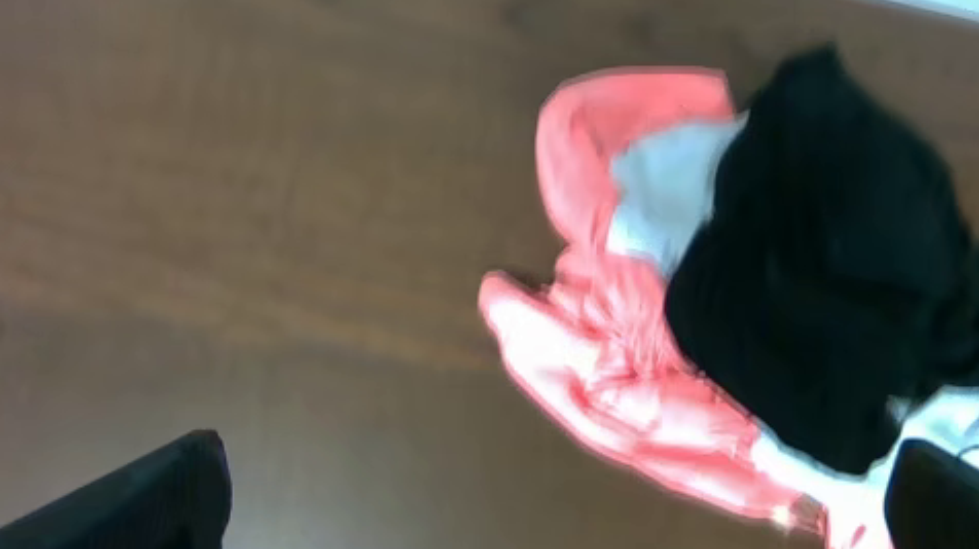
Along the approach direction, how far is the black garment seen at column 842, row 278 past the fingertips in cm? Round it.
=> 25 centimeters.
How far do I shift left or right to line up with the black garment seen at column 842, row 278 in cm? Round it.
=> 15 centimeters right.
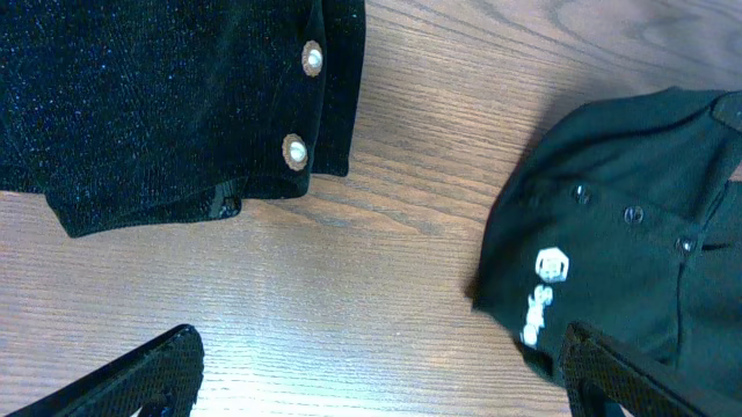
Along the approach direction, how far is the buttoned garment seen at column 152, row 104 past the fingertips in cm? Round it.
=> 18 centimeters.
How far do I shift left or right to line up with the buttoned garment in cm? Round it.
=> 15 centimeters left.
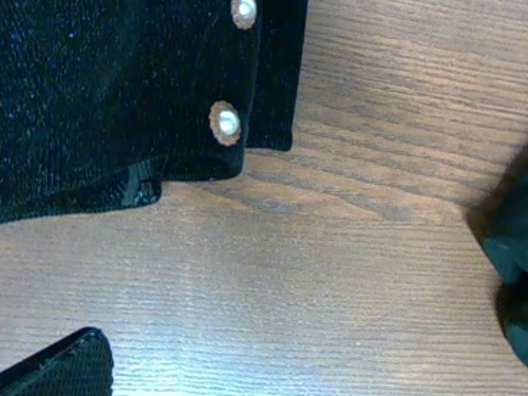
Along the approach direction, how far is the folded garment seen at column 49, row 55 past the fingertips in cm? Round it.
=> 18 centimeters.
How far do I shift left or right to line up with the folded garment in cm? Round it.
=> 15 centimeters left.
